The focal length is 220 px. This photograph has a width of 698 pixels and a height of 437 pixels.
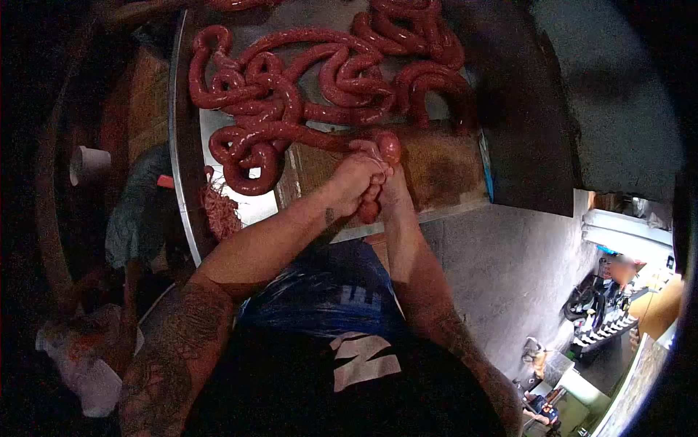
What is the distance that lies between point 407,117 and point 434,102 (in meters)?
0.100

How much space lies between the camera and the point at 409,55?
0.461m

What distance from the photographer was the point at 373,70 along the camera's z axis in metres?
0.464

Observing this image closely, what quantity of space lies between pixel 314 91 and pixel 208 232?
42.1 cm

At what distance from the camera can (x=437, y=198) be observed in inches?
22.11

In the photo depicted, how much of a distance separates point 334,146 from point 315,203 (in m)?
0.218

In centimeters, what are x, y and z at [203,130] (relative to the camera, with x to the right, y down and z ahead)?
(-36.6, -23.3, 43.5)

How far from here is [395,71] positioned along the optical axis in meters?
0.470

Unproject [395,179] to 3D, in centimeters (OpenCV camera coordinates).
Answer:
(8.2, -8.0, 39.4)

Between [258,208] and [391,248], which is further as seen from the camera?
[258,208]

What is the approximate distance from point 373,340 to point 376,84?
535mm

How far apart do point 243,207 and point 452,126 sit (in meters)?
0.581

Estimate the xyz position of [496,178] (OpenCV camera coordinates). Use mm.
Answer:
(459, -139, 582)

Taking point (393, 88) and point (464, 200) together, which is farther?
point (464, 200)

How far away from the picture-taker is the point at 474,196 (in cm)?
57.6

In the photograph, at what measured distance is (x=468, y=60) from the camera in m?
0.473

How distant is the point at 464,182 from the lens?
56.4cm

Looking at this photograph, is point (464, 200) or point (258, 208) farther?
point (464, 200)

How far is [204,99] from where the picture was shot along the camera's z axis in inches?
16.27

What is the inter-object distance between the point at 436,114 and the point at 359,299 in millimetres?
493

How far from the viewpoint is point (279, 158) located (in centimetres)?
47.3
